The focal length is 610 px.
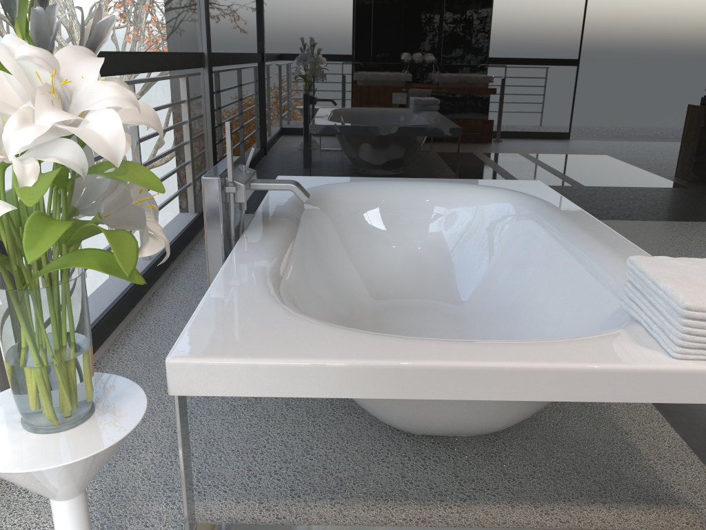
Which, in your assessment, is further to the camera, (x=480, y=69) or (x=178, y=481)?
(x=480, y=69)

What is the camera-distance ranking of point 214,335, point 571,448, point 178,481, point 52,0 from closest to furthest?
point 214,335
point 178,481
point 571,448
point 52,0

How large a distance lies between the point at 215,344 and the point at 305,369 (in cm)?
21

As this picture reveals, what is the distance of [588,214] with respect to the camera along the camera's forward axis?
243 cm

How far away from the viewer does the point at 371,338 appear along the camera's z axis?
1330 mm

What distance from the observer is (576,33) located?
3.97 m

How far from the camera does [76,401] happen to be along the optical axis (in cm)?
103

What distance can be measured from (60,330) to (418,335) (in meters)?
1.65

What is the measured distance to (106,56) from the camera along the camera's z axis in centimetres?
237

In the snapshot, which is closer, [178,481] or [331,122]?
[178,481]

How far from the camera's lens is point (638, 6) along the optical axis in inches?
154

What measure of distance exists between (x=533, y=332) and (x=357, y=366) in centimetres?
110

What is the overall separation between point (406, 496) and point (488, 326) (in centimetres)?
100

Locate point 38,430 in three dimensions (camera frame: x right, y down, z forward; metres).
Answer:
(-0.52, 0.29, 1.02)

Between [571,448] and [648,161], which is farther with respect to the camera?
[648,161]

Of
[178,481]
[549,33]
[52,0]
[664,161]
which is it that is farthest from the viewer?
[52,0]

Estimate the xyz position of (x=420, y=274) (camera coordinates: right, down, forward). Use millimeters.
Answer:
(320, 73, 2881)

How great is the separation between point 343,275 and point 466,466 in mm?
1166

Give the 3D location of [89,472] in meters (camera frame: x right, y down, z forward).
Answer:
(-0.45, 0.36, 1.04)

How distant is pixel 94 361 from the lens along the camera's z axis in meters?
2.25

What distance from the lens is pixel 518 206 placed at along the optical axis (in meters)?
2.70

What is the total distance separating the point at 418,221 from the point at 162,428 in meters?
1.56

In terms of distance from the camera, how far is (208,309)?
1.46 meters
